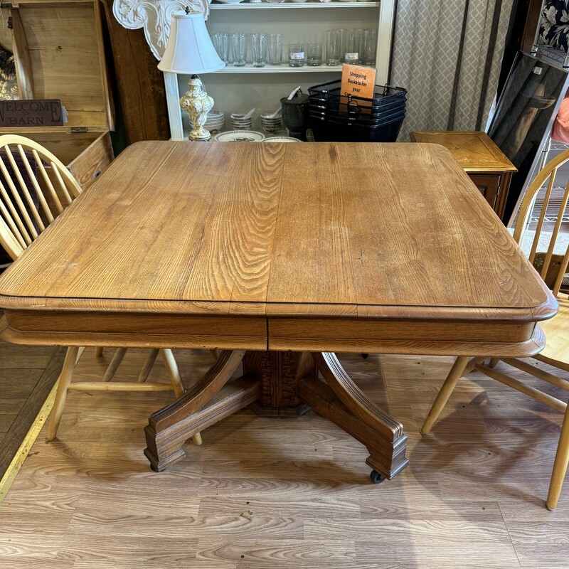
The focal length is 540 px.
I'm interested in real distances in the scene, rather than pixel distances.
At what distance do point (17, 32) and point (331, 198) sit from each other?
6.91ft

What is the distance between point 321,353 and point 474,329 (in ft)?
2.08

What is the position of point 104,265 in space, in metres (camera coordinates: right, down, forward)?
(-0.38, -0.04, 1.16)

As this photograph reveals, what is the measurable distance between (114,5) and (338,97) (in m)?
1.06

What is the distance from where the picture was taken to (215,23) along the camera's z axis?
8.83ft

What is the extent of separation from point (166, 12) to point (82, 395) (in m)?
1.67

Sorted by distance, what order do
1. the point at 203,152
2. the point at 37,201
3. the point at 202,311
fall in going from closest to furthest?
1. the point at 202,311
2. the point at 203,152
3. the point at 37,201

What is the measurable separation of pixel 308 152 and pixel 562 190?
1610 millimetres

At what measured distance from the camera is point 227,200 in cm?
147

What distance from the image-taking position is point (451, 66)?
99.0 inches

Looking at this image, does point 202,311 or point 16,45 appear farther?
point 16,45

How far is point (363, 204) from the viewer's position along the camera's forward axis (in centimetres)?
143

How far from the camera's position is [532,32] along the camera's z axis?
2391 millimetres

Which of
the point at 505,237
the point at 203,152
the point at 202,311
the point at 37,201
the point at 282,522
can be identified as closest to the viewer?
the point at 202,311

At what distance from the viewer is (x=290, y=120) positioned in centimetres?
260

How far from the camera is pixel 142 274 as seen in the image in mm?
1126

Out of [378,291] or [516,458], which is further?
[516,458]

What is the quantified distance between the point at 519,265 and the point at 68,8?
2.52m

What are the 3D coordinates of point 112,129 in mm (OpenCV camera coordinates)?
(-864, -779, 2732)

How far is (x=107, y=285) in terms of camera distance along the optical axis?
3.57ft

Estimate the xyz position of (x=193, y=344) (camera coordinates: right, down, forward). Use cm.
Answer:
(-18, 12, 109)

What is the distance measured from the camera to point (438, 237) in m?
1.26

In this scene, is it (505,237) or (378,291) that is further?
(505,237)
